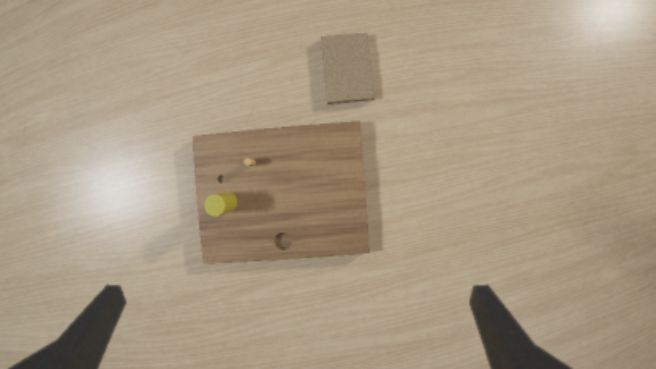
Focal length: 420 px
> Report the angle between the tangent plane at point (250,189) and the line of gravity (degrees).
90°
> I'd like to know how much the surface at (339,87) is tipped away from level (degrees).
0°
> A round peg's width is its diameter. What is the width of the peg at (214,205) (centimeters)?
1.7 cm
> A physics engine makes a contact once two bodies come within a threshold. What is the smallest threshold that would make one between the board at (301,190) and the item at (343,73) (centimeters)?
1.9 cm
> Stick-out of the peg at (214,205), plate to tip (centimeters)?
4.3 cm
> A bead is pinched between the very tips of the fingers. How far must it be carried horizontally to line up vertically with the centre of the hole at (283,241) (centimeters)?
4.2 cm
